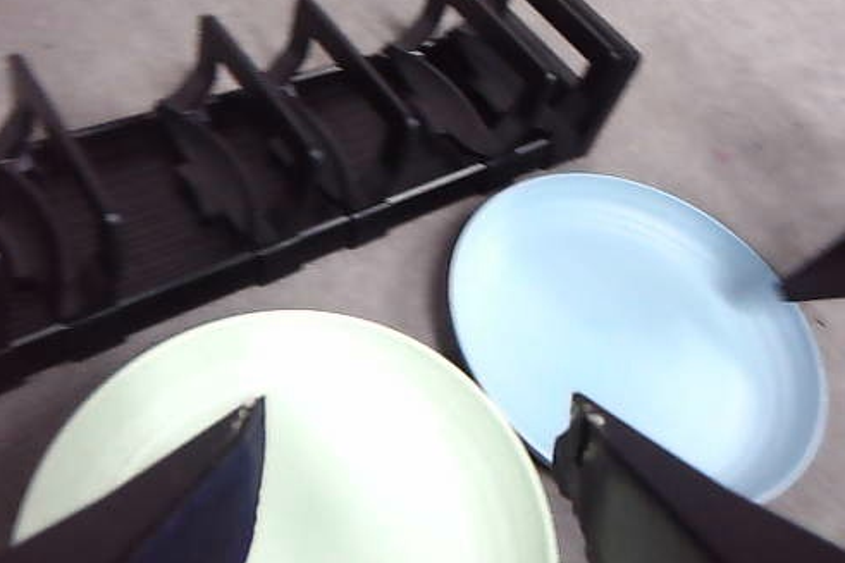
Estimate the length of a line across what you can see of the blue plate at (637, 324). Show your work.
Physical size ~ 20.3 cm
Edge pixels: (448, 296), (821, 363)
Size in pixels = sqrt((821 - 448)**2 + (363 - 296)**2) = 379 px
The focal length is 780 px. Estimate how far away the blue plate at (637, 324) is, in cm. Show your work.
Distance = focal length * physical size / size in pixels = 780 * 20.3 / 379 = 41.8 cm
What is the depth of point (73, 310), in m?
0.33
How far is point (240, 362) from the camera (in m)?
0.35
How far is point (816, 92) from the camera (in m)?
0.61
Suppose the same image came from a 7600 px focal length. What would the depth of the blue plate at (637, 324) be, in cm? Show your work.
Distance = focal length * physical size / size in pixels = 7600 * 20.3 / 379 = 407.1 cm
